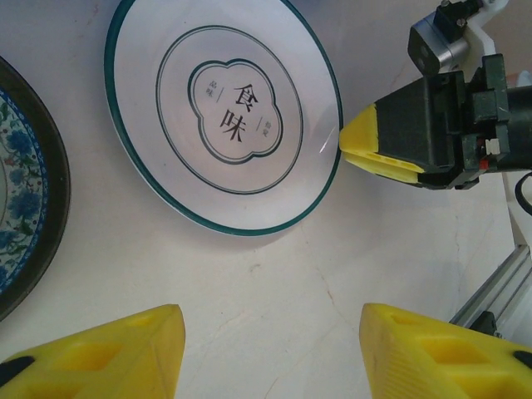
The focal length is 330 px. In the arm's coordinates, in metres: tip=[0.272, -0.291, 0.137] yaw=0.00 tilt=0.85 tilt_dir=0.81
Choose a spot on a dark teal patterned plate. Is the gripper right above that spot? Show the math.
Dark teal patterned plate: pixel (17, 216)
Spot straight below the gripper: (145, 281)
Gap right in the image ≈ -0.061 m
Gap up in the image ≈ 0.035 m
Image right, in the arm's axes = (cos(yaw), sin(yaw)) = (cos(0.00), sin(0.00)) = (1.000, 0.000)
Image up, in the arm's axes = (-sin(yaw), cos(yaw)) = (0.000, 1.000)
Move = gap right × image right + gap up × image up = -0.061 × (1.000, 0.000) + 0.035 × (0.000, 1.000) = (-0.061, 0.035) m
Goal = tip + move = (0.272, -0.291) + (-0.061, 0.035) = (0.211, -0.256) m
Distance to move = √((-0.061)² + 0.035²) = 0.070 m
Lined up (within 0.02 m)? 0.070 ≥ 0.02, so no
